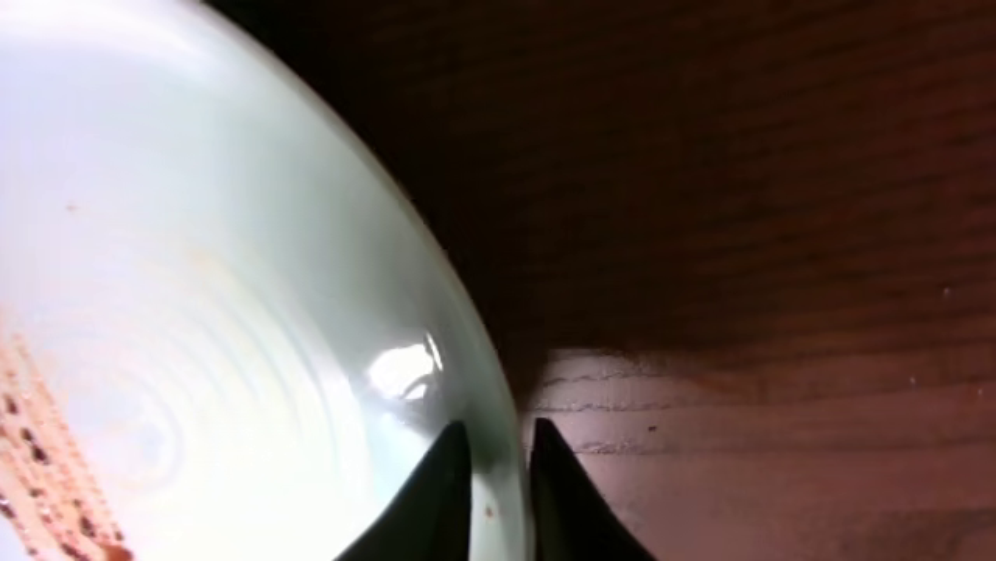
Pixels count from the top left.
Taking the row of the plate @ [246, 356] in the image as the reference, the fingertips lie below it.
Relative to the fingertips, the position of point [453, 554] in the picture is lower.
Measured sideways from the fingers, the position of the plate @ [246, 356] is 5.3 centimeters left.
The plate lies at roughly 10.7 centimeters from the camera.
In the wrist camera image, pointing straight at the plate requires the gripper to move up.
